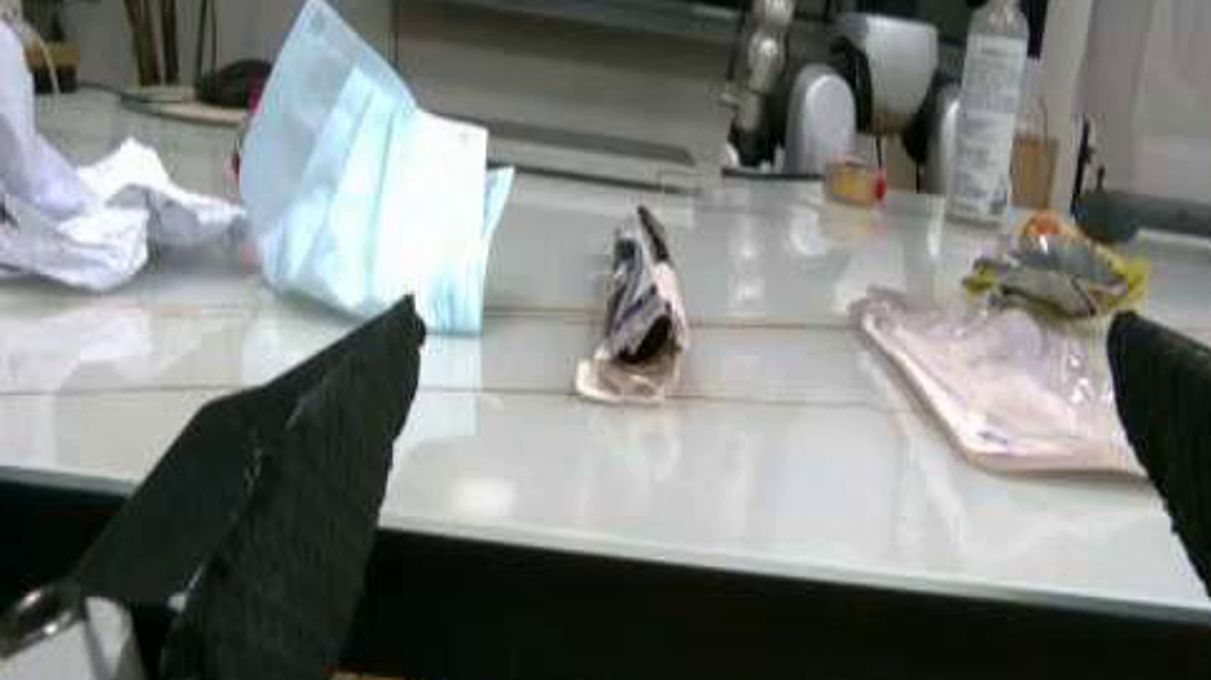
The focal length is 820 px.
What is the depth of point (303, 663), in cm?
8.8
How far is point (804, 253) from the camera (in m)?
0.588
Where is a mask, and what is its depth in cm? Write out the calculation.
Location: (371, 192)
Opposite edges: (246, 137), (507, 192)
Apparent span = √((507 − 246)² + (192 − 137)²) = 267 px
Actual span ≈ 11.4 cm
Distance from the camera = focal length × actual span ÷ apparent span = 820 × 11.4 ÷ 267 = 35.0 cm
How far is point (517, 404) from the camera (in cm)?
29.1
